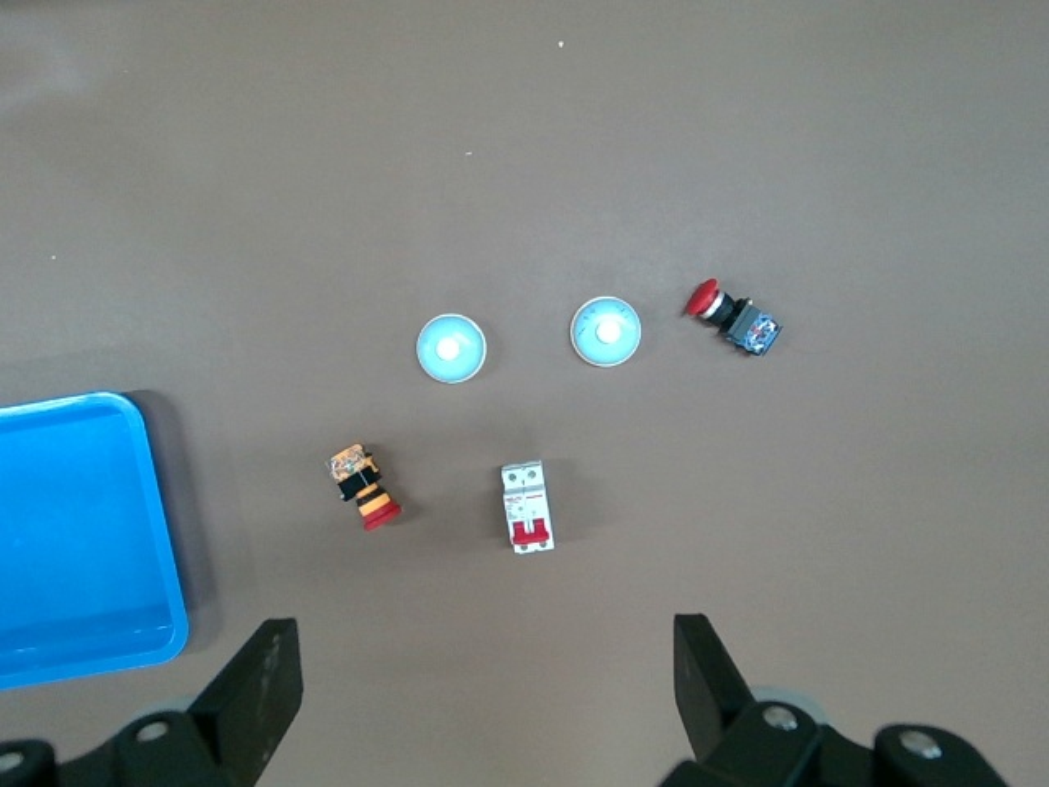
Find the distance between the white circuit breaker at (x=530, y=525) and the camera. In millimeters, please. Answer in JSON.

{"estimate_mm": 547}

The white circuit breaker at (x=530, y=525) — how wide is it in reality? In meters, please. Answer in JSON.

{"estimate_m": 0.038}

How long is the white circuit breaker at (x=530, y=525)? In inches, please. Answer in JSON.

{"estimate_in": 3.0}

